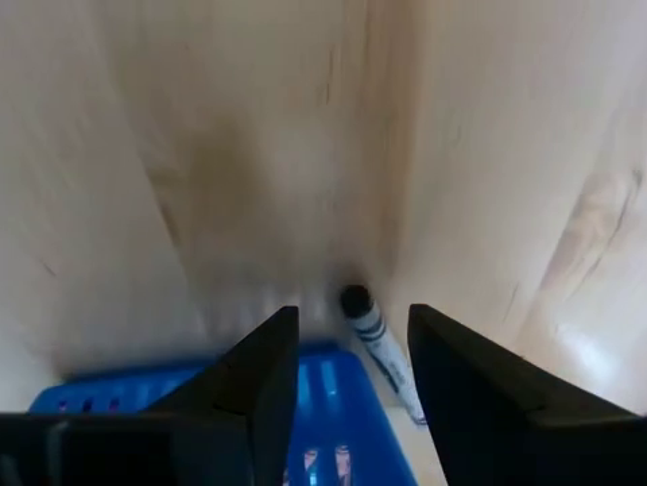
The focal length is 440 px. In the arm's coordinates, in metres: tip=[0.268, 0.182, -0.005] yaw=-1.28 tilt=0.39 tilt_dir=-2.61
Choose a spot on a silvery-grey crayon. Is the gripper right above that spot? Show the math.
Silvery-grey crayon: at (364, 317)
Where the gripper would land: (357, 309)
Gap right in the picture ≈ 0.001 m
Gap up in the picture ≈ -0.002 m
Picture right, in the arm's axes = (cos(yaw), sin(yaw)) = (cos(-1.28), sin(-1.28)) = (0.287, -0.958)
Picture up, in the arm's axes = (-sin(yaw), cos(yaw)) = (0.958, 0.287)
Move = gap right × picture right + gap up × picture up = 0.001 × (0.287, -0.958) + (-0.002) × (0.958, 0.287) = (-0.002, -0.002) m
New position = tip + move = (0.268, 0.182) + (-0.002, -0.002) = (0.266, 0.180) m
Distance to move = √((-0.002)² + (-0.002)²) = 0.003 m
Lined up (within 0.02 m)? 0.003 < 0.02, so yes
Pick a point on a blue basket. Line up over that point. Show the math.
Blue basket: at (343, 439)
Where the gripper would land: (357, 309)
Gap right in the picture ≈ -0.007 m
Gap up in the picture ≈ -0.019 m
Picture right, in the arm's axes = (cos(yaw), sin(yaw)) = (cos(-1.28), sin(-1.28)) = (0.287, -0.958)
Picture up, in the arm's axes = (-sin(yaw), cos(yaw)) = (0.958, 0.287)
Move = gap right × picture right + gap up × picture up = -0.007 × (0.287, -0.958) + (-0.019) × (0.958, 0.287) = (-0.020, 0.001) m
New position = tip + move = (0.268, 0.182) + (-0.020, 0.001) = (0.248, 0.183) m
Distance to move = √((-0.020)² + 0.001²) = 0.02002 m
Lined up already (within 0.02 m)? 0.02002 ≥ 0.02, so no
